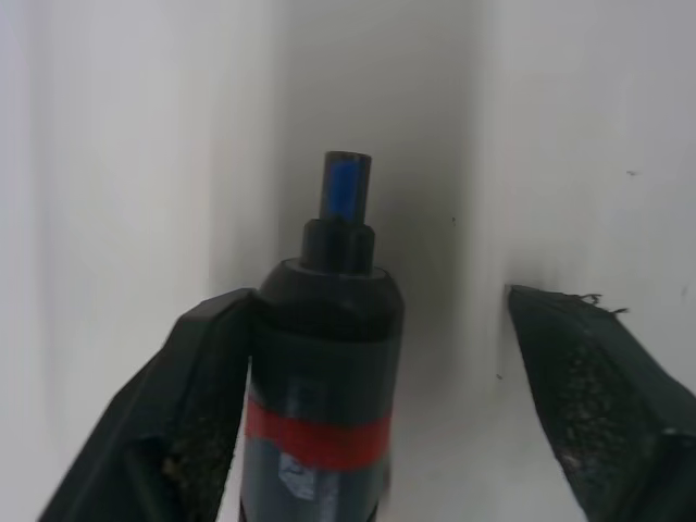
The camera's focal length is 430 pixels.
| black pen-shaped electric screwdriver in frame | Yes |
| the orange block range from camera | Not in the image |
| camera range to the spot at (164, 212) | 11.6cm |
